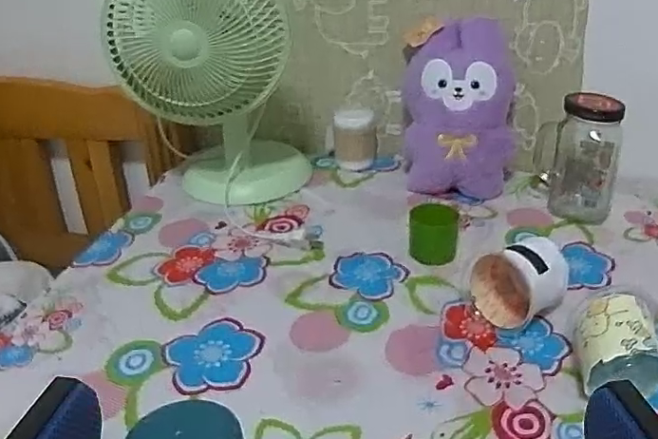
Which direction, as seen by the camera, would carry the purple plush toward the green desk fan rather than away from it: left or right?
left

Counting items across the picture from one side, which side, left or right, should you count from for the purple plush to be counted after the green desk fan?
left

